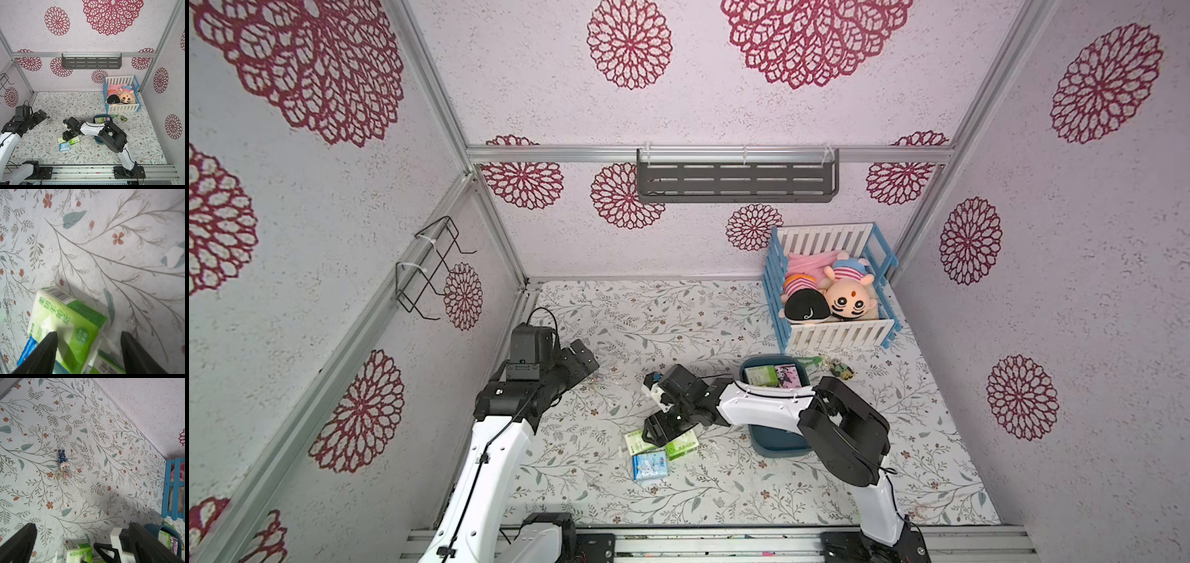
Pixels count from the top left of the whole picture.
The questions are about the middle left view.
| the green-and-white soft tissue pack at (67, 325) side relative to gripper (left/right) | left |
